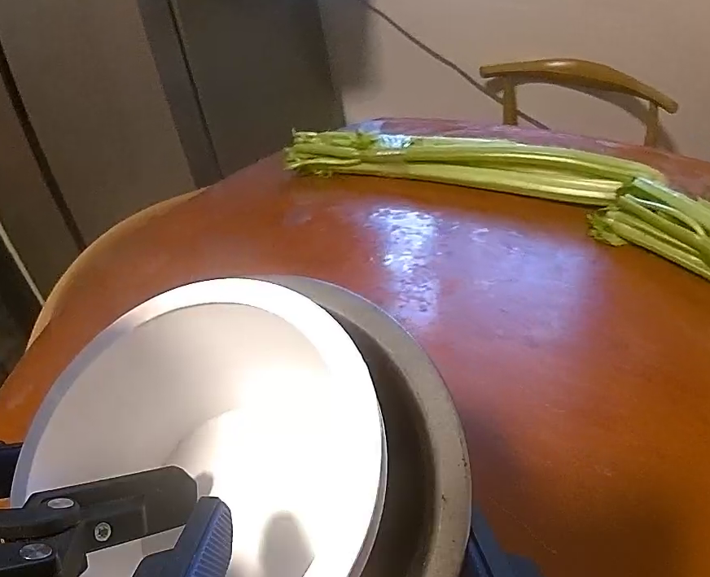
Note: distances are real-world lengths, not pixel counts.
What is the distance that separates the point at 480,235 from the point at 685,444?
25.2 centimetres

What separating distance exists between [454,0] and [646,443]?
122.2 cm

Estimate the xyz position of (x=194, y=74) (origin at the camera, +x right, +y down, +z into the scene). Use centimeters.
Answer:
(-29.6, -41.8, 86.1)

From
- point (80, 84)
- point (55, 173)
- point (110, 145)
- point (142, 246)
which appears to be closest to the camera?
point (142, 246)

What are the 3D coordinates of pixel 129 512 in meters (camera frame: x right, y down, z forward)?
(-0.060, 0.057, 0.113)

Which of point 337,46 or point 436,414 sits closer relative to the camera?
point 436,414

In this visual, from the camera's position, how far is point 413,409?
0.111 meters

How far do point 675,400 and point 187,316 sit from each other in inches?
11.32

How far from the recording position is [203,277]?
0.446 meters

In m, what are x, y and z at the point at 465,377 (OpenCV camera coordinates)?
(0.070, 0.055, 0.307)

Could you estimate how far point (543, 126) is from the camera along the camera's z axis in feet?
4.070

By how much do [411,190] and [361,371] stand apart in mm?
434

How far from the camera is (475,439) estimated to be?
0.880 feet

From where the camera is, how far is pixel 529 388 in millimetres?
292

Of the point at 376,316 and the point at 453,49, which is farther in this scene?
the point at 453,49

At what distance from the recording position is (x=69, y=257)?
1264mm

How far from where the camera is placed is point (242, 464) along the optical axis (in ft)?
0.484

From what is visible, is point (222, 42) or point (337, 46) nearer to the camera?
point (222, 42)

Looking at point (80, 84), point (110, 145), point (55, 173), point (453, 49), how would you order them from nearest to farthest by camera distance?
point (80, 84)
point (110, 145)
point (55, 173)
point (453, 49)

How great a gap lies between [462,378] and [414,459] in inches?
8.28

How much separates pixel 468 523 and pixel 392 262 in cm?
33.4

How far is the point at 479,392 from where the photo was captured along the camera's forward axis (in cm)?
29.5

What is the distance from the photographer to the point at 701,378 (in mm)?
275
